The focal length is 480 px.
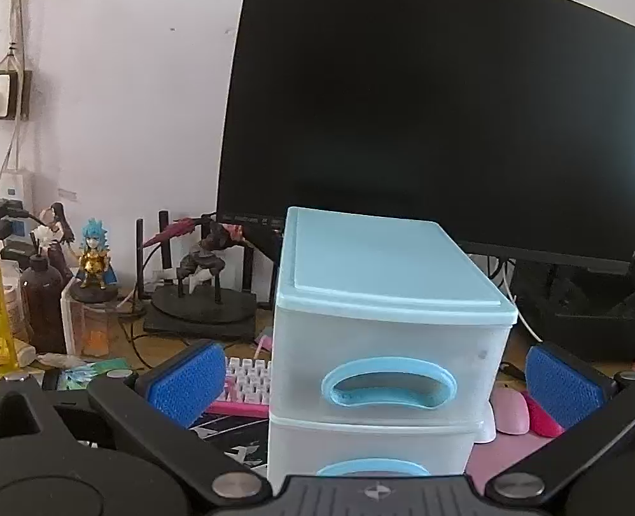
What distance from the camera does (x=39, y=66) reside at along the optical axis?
75.3 centimetres

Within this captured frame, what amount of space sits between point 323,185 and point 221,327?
0.349 m

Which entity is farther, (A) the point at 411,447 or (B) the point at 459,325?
(A) the point at 411,447

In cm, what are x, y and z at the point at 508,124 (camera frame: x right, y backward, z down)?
(22.5, -51.7, -15.9)

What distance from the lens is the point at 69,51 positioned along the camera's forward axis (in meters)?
0.747

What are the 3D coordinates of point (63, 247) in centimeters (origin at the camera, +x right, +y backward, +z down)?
(-43.3, -72.2, -1.3)

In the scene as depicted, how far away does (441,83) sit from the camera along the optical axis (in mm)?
498

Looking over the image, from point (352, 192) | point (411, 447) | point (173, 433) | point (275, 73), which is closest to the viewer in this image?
point (173, 433)

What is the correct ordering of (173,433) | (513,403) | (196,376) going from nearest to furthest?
(173,433)
(196,376)
(513,403)

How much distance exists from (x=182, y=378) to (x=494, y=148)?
50.5 centimetres

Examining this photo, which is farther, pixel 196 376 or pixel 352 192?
pixel 352 192

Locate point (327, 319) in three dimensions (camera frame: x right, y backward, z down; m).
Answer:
(0.006, -0.295, 0.038)

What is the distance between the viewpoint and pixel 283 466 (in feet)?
1.115

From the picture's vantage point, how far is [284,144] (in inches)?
20.63

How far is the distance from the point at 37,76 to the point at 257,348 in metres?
0.669

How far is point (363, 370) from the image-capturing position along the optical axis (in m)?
0.302

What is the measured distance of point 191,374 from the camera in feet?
0.403

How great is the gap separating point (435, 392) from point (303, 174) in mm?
308

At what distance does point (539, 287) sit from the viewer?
80.6 cm

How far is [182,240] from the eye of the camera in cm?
84.9

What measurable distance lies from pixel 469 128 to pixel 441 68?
0.259 feet

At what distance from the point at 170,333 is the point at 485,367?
1.877ft

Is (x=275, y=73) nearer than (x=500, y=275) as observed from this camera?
Yes
